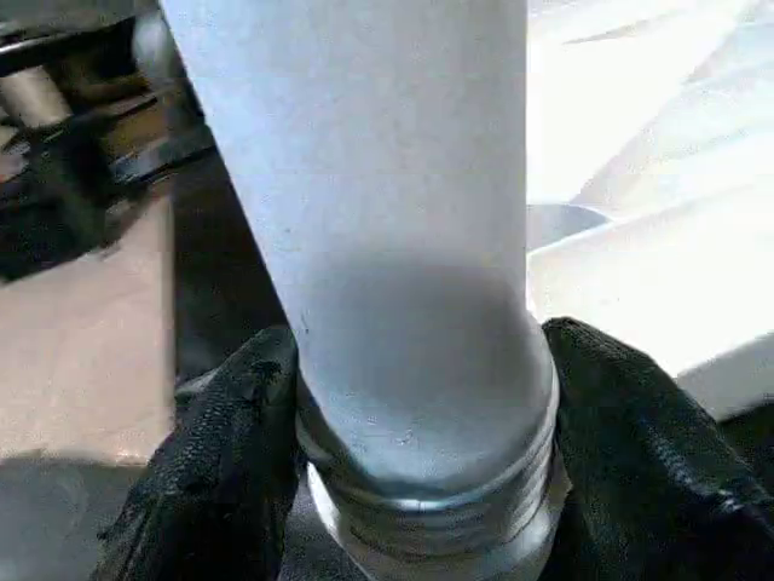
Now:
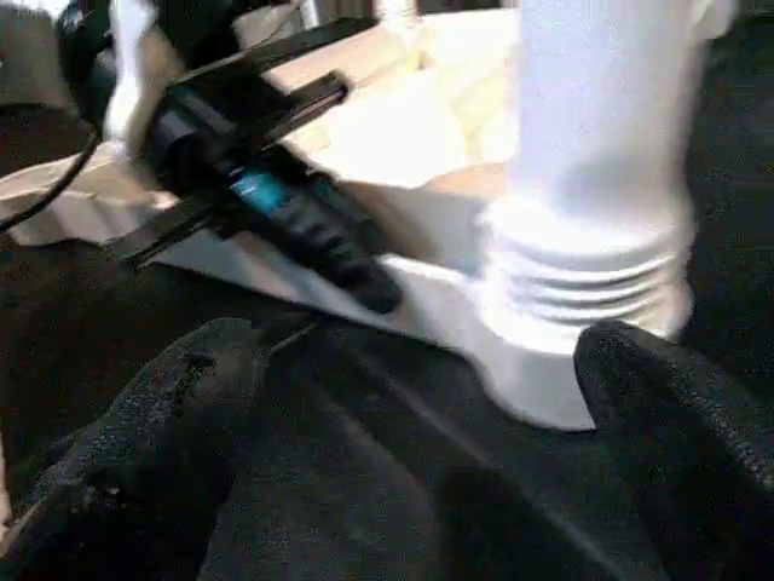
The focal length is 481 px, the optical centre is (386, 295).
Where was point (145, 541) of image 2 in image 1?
on the gripper
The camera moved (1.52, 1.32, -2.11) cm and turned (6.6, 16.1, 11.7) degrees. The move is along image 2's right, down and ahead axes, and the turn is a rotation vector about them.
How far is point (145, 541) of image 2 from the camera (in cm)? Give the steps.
In image 1: it moves with the camera, so can't triangulate
Depth by eye ≈ 6.8 cm
